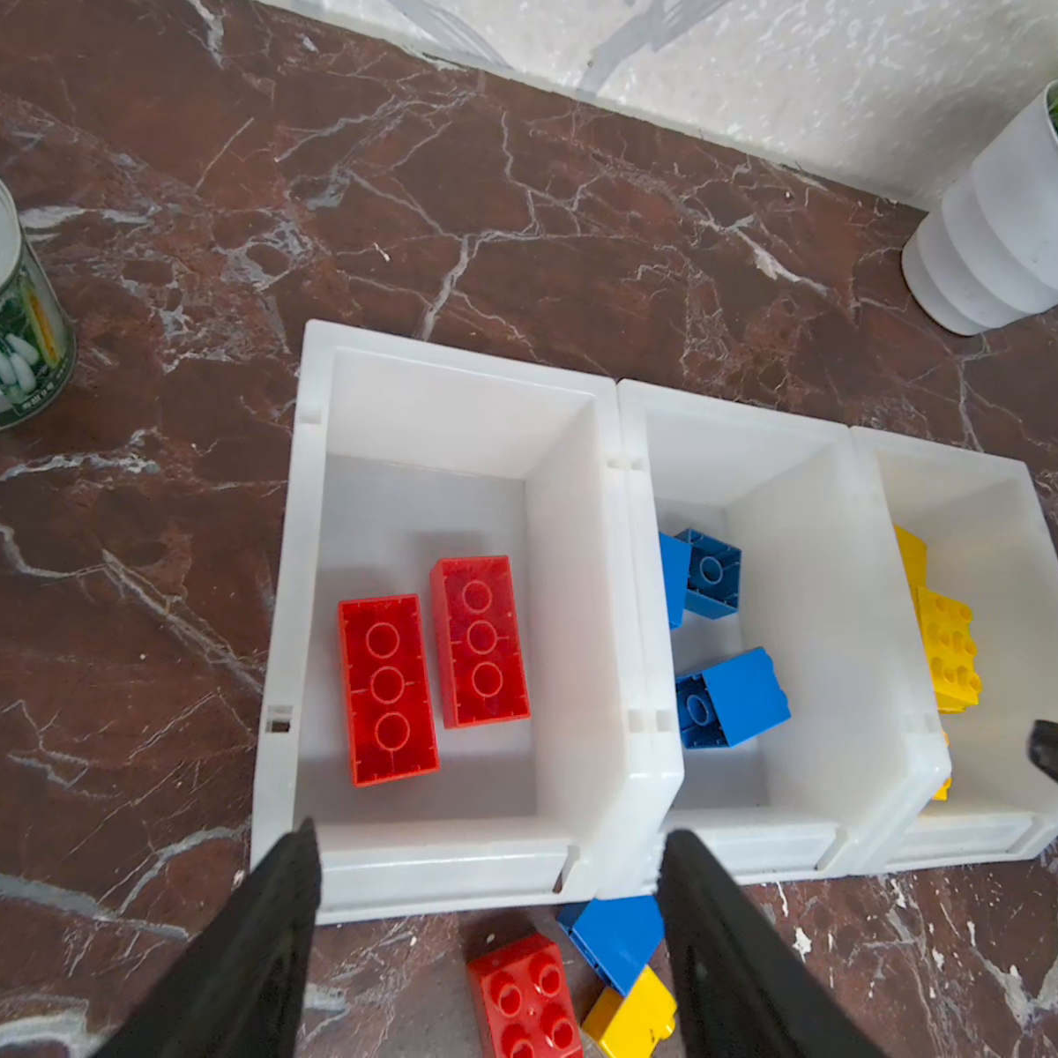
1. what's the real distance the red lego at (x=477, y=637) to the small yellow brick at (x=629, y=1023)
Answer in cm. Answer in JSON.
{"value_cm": 14.7}
